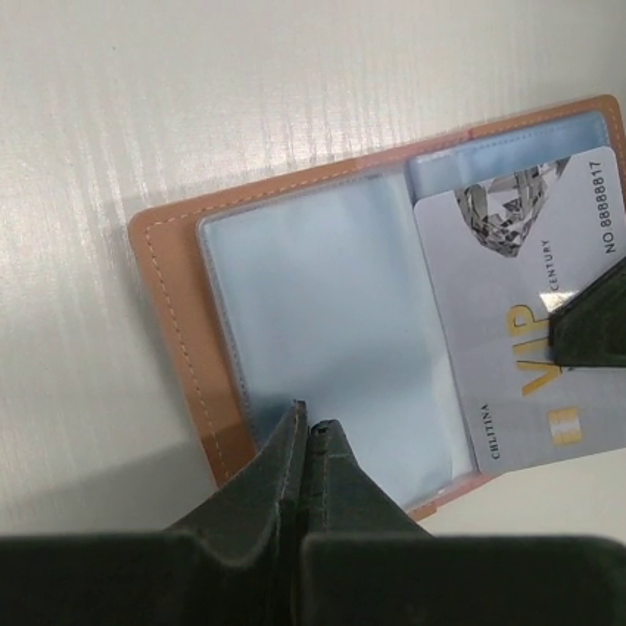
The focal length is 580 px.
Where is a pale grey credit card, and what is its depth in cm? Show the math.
Pixel: (514, 242)
Endpoints: (512, 174), (579, 455)
Apparent span = sqrt((579 - 512)**2 + (455 - 174)**2) = 289 px
Actual span ~ 8.3 cm
Distance = focal length * actual span / apparent span = 580 * 8.3 / 289 = 16.7 cm
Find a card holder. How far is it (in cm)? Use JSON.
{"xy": [289, 286], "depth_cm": 14.5}
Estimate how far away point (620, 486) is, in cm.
21.2
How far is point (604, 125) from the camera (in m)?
0.175
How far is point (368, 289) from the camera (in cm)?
15.3
